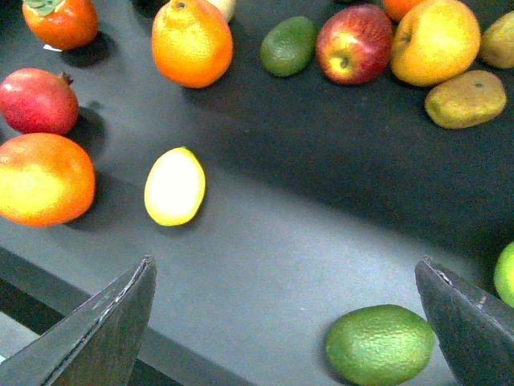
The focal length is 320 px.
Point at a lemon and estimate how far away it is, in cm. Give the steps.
Position in the image: (173, 186)
Edge pixels: (175, 148), (175, 225)
Size in pixels = 225 - 148 = 77 px
True size ≈ 7.7 cm
Distance = focal length × true size / size in pixels = 320 × 7.7 / 77 = 32.0 cm
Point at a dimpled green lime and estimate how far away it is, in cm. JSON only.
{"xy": [379, 344], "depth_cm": 22.5}
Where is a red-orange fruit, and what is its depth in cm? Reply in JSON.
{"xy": [44, 179], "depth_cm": 28.8}
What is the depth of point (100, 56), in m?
0.447
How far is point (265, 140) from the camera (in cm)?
36.1
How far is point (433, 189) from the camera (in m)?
0.315
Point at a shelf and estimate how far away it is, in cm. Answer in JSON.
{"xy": [321, 233], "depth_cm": 30.9}
